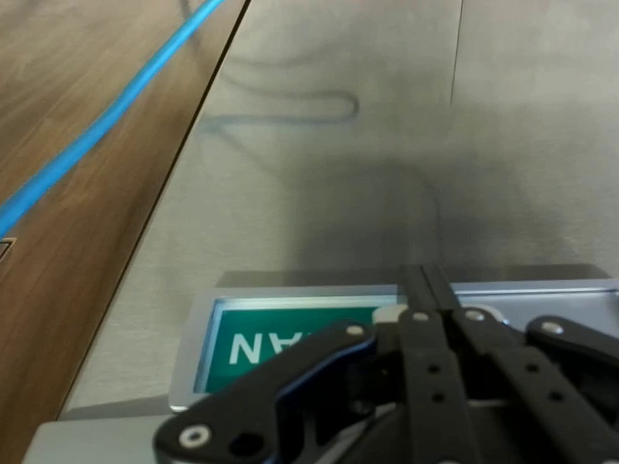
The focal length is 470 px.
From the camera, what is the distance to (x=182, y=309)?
0.630 feet

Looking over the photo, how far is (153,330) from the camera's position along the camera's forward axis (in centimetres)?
18.5

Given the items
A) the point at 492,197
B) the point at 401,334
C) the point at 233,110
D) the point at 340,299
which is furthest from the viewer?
the point at 233,110

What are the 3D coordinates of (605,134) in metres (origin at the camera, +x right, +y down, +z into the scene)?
(0.183, -0.061, 0.283)

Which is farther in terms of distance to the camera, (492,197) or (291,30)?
(291,30)

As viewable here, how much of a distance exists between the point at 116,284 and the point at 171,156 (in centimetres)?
11.2

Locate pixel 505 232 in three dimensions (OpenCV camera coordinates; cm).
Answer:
(9.2, 0.0, 21.7)

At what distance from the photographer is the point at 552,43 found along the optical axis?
412mm

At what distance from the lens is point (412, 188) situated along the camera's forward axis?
0.249 metres

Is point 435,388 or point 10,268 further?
point 10,268

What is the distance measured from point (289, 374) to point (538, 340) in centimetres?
6.1

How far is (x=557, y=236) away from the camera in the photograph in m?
0.214

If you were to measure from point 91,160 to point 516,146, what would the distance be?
267mm

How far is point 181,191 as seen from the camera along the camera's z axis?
0.849 feet

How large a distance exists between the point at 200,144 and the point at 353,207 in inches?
4.57

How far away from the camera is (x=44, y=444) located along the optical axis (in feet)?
0.492

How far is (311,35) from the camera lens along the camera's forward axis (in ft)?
1.495

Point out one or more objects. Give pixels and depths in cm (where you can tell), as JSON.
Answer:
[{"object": "whitish knob", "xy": [389, 314]}, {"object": "green panel", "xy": [302, 319], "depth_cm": 17.9}, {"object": "grey-framed sliding tag", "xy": [567, 310]}]
